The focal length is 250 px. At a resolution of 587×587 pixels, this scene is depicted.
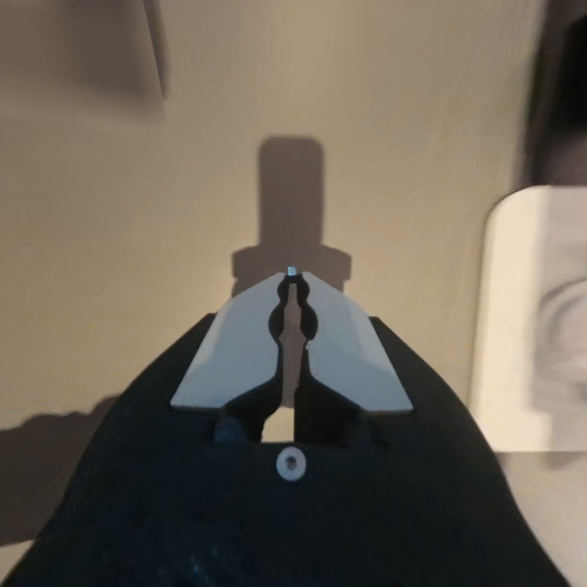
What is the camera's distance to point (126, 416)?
6.0cm

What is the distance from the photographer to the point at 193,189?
18.9 cm

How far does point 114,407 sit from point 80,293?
188 mm

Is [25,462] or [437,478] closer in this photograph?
[437,478]

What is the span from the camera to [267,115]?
0.183 meters

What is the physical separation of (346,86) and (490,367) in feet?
0.829

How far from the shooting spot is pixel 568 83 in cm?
18.3

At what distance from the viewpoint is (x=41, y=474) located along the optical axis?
0.222 meters

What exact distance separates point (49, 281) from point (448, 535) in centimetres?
27.5

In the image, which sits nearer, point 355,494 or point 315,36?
point 355,494

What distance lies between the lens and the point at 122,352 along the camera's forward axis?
207mm

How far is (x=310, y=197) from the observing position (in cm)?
19.2

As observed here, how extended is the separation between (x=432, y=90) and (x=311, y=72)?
9.1 centimetres

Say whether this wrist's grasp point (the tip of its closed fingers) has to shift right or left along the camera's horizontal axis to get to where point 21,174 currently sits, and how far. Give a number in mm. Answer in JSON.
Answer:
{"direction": "left", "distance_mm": 203}

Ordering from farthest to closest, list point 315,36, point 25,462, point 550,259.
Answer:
point 25,462 > point 550,259 > point 315,36

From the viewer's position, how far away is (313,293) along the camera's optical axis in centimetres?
10.8

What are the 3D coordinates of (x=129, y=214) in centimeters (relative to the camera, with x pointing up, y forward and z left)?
(6.1, 19.1, 12.7)

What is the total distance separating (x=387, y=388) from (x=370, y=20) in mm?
247

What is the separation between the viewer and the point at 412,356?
0.079 m

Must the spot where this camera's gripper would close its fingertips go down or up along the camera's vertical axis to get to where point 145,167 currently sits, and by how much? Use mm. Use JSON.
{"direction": "up", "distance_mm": 86}

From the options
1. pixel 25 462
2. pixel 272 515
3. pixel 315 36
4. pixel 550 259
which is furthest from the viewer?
pixel 25 462

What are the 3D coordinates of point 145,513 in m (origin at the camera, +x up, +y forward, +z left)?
(-0.038, 0.042, 0.025)

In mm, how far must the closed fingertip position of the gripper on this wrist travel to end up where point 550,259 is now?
215

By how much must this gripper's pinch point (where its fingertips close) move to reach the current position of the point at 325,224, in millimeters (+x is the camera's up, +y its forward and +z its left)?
(45, 52, -26)

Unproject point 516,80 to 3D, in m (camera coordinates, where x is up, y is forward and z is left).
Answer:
(0.158, 0.183, -0.165)

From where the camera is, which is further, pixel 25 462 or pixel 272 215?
pixel 25 462

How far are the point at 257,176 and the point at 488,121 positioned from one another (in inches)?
7.07
